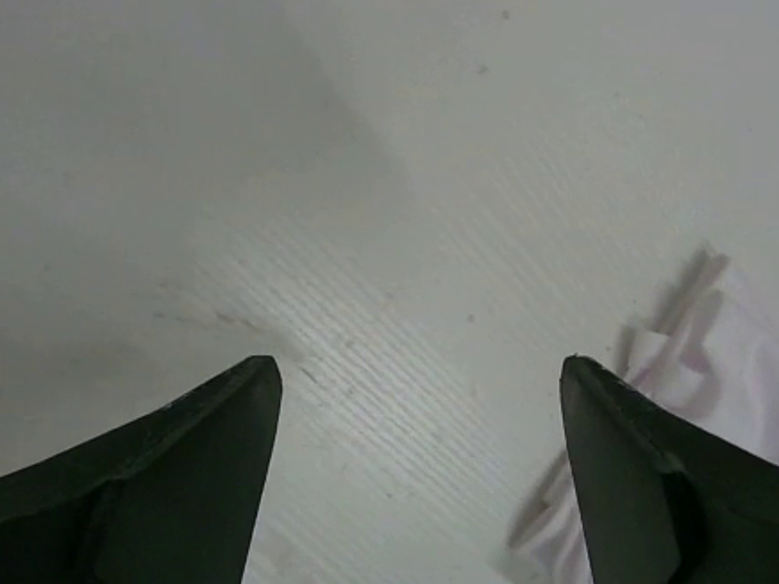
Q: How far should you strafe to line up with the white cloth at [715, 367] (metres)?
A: Right 0.114 m
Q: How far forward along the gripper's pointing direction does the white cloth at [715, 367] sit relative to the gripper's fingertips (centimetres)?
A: 7.0 cm
